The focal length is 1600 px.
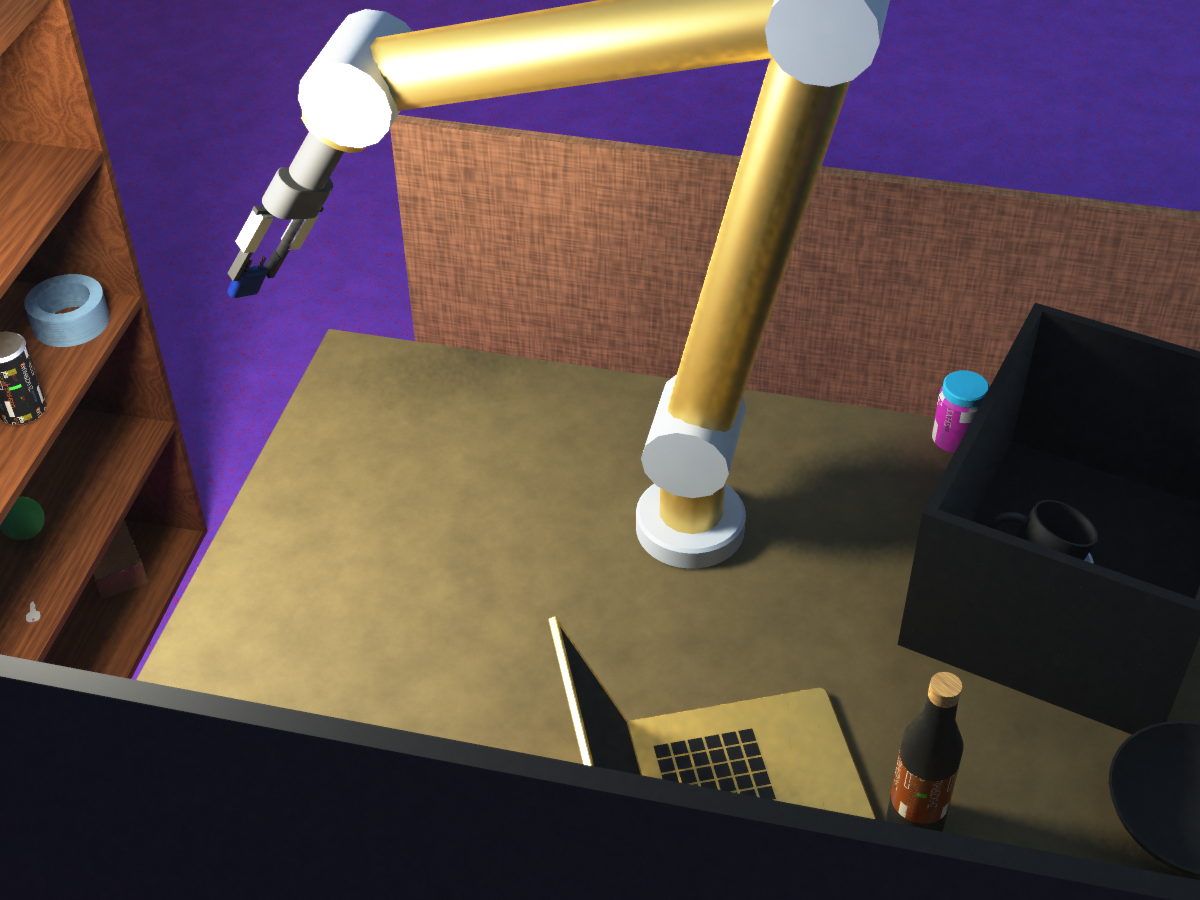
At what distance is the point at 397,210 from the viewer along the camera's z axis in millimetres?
3530

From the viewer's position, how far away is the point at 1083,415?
6.596 ft

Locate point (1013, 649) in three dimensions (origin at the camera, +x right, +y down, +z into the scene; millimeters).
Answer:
(455, 220, 1766)

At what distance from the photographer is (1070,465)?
205.9cm

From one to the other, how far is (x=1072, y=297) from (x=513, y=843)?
4.743 ft

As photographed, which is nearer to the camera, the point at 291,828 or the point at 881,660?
the point at 291,828

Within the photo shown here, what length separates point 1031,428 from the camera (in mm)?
2064

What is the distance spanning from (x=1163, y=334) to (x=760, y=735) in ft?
3.38

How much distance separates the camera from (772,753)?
68.24 inches

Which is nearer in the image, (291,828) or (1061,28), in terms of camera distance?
(291,828)

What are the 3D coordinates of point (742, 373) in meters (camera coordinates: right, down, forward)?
(0.156, -0.084, 1.759)

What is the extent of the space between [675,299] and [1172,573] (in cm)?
92.2

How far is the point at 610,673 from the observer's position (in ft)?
6.00

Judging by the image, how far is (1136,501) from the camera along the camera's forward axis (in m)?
2.01

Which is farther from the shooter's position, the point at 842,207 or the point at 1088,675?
the point at 842,207

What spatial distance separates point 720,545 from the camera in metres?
1.93

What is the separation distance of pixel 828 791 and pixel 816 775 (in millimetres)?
23
